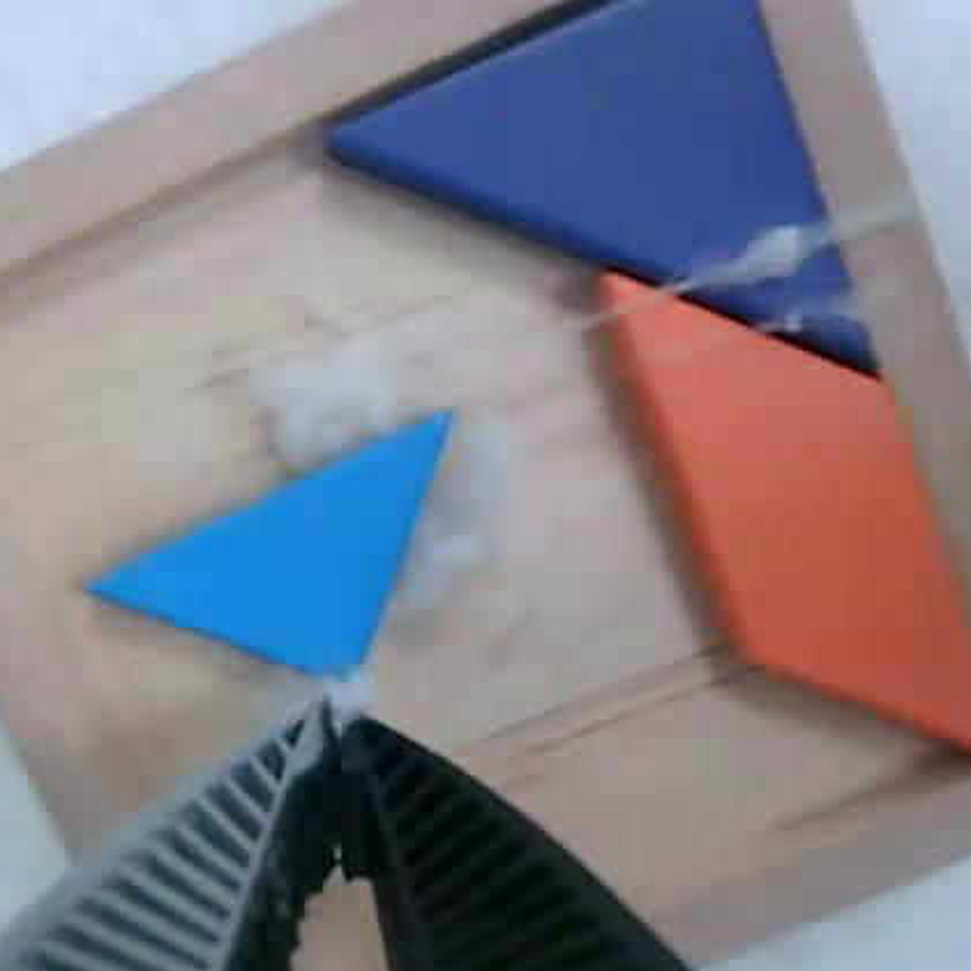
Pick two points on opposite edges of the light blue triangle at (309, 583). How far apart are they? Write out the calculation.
True span: about 2.4 cm
Endpoints: (266, 494), (352, 670)
Apparent span = sqrt((352 - 266)^2 + (670 - 494)^2) = 196 px
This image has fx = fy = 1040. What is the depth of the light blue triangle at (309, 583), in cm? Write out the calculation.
Depth = focal length * true span / apparent span = 1040 * 2.4 / 196 = 12.7 cm
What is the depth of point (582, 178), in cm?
11.6
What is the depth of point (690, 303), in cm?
11.8
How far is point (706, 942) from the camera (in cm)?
13.4
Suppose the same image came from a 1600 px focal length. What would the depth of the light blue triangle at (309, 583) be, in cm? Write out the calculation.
Depth = focal length * true span / apparent span = 1600 * 2.4 / 196 = 19.6 cm
